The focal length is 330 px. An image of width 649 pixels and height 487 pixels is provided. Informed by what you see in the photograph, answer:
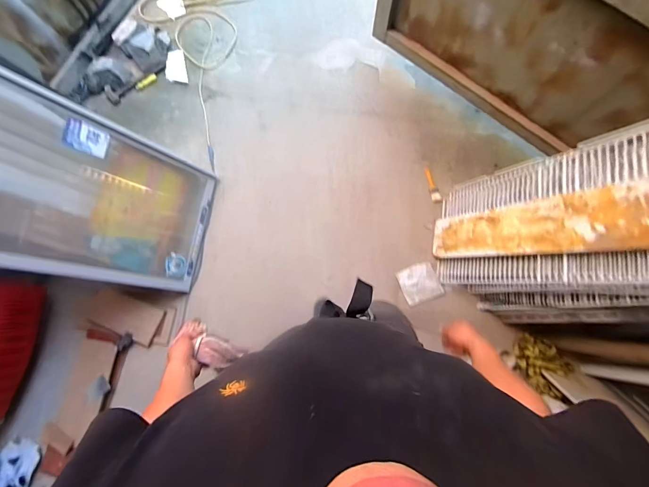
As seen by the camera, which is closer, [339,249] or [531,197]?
[531,197]

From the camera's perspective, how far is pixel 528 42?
1.284 m

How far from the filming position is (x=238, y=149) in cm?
171.4

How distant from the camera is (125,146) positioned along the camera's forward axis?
133.3cm

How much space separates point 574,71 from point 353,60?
42.29 inches

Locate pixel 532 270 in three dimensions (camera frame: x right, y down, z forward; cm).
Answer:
(75.4, 9.7, 120.2)

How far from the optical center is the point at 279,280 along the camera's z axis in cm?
163.6

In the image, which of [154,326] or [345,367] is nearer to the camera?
[345,367]

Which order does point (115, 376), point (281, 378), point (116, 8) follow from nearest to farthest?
point (281, 378), point (115, 376), point (116, 8)

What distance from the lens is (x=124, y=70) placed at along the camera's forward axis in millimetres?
1843

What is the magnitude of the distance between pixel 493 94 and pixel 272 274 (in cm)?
138.3

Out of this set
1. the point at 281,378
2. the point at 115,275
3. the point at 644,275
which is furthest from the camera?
the point at 115,275

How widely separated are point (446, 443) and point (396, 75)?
1.931 meters

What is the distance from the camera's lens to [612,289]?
983 mm

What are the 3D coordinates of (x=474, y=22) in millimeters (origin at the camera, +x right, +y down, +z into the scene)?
(599, -881, 1320)

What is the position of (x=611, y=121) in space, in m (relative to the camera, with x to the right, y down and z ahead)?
(1.123, -0.474, 1.294)

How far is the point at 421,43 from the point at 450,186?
2.297 feet

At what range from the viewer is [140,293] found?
1455mm

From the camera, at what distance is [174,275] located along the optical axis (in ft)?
4.917

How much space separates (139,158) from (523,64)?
165.6 cm

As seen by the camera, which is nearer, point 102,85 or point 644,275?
point 644,275

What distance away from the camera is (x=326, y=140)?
1671mm

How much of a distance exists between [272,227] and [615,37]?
4.841 ft
